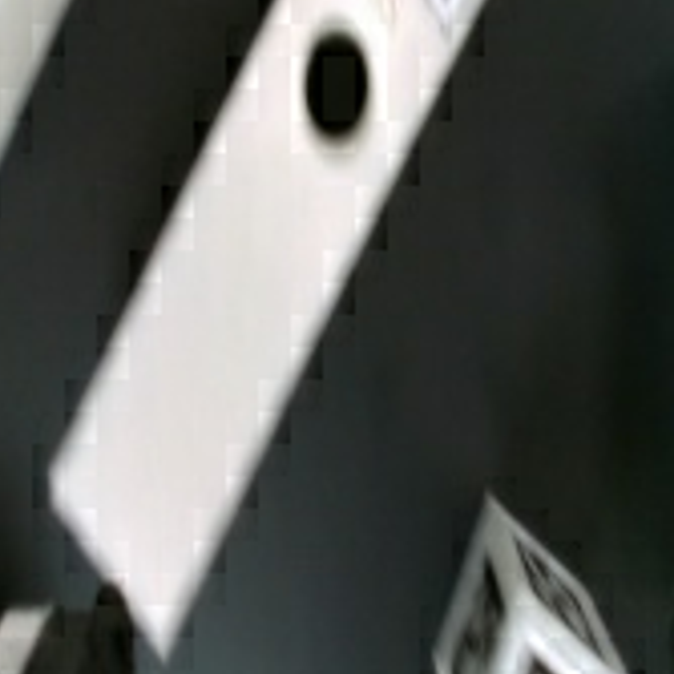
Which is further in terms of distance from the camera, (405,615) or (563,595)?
(405,615)

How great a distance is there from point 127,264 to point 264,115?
0.06 metres

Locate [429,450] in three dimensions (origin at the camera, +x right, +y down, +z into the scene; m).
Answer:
(0.026, 0.018, 0.177)

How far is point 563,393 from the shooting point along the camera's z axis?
0.575 ft

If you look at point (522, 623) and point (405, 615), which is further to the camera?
point (405, 615)

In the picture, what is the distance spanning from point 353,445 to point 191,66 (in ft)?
0.23

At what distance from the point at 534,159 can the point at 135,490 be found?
11.0cm

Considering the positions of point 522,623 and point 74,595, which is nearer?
point 522,623

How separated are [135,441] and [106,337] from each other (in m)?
0.04

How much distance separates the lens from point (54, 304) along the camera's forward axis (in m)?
0.17

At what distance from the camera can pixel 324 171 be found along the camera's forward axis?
0.14m

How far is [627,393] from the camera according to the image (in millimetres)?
175

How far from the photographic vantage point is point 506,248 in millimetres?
170

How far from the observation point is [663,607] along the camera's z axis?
0.18 m

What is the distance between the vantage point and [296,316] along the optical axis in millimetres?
142

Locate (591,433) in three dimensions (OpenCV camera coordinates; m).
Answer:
(0.071, 0.015, 0.177)

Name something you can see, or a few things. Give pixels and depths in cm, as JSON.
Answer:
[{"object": "cube", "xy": [542, 639], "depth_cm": 15.0}]

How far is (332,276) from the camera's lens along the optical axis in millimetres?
141
